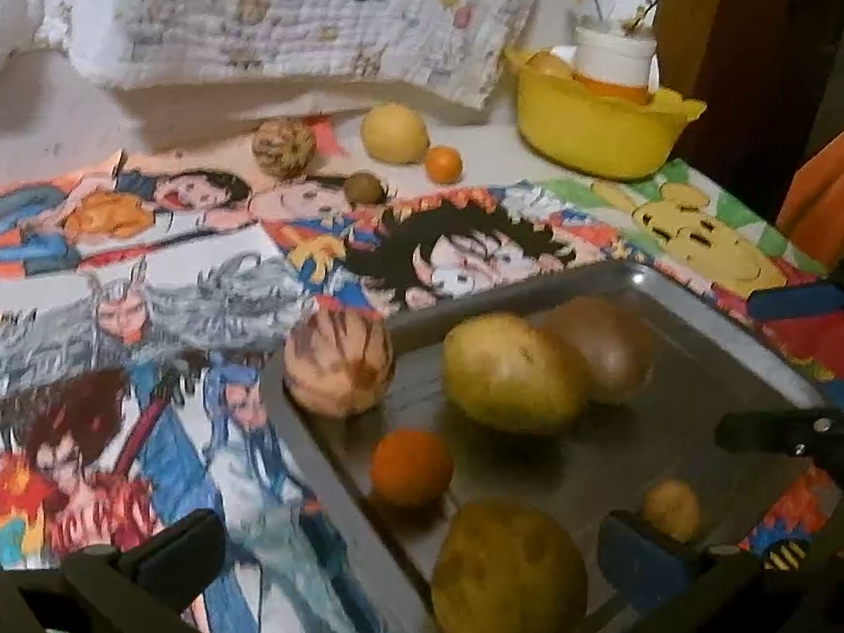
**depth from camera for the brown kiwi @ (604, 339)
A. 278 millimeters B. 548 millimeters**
A. 278 millimeters

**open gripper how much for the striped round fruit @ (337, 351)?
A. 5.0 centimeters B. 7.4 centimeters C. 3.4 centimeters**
A. 5.0 centimeters

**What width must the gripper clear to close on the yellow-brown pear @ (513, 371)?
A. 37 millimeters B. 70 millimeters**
B. 70 millimeters

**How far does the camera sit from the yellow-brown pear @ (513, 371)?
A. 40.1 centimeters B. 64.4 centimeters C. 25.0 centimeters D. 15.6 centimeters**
C. 25.0 centimeters

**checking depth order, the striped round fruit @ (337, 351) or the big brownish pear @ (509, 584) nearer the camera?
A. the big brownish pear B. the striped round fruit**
A. the big brownish pear

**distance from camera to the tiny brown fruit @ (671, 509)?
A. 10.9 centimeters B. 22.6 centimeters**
B. 22.6 centimeters

